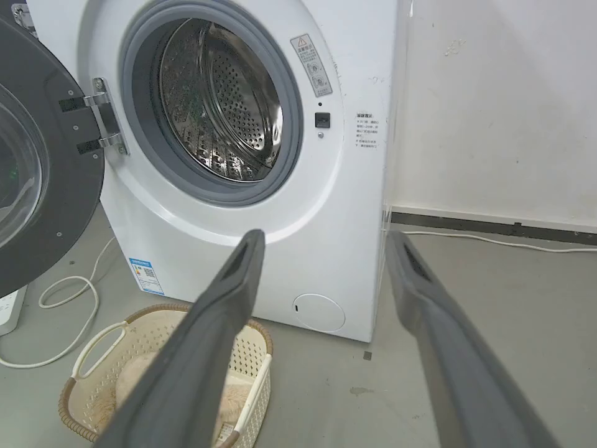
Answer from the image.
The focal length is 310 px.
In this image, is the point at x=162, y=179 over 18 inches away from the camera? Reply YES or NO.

YES

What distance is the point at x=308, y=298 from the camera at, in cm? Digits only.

61.5

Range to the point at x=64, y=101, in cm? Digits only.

50.1

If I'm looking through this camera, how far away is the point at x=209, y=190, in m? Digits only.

0.594

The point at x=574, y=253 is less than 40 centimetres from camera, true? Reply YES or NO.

NO

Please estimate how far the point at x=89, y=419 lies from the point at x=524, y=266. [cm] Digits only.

103.1

